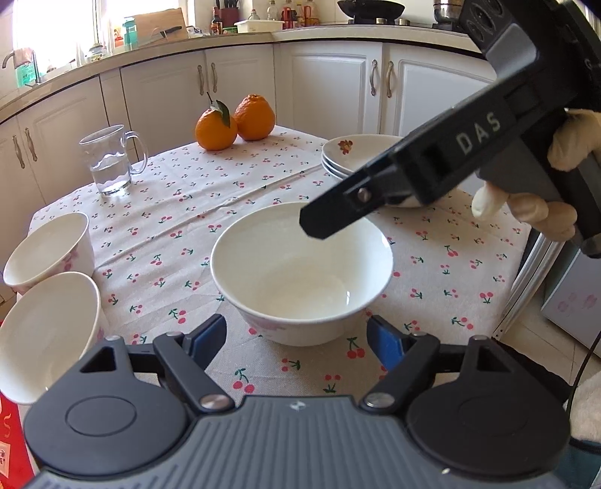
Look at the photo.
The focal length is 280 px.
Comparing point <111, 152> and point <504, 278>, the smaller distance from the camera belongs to point <504, 278>.
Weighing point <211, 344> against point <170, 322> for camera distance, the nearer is point <211, 344>.
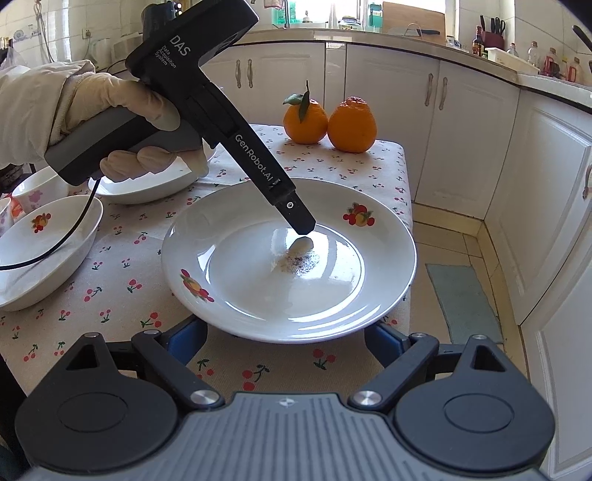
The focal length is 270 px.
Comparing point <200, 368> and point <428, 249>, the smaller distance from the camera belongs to point <200, 368>.
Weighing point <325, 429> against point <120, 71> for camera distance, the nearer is point <325, 429>.
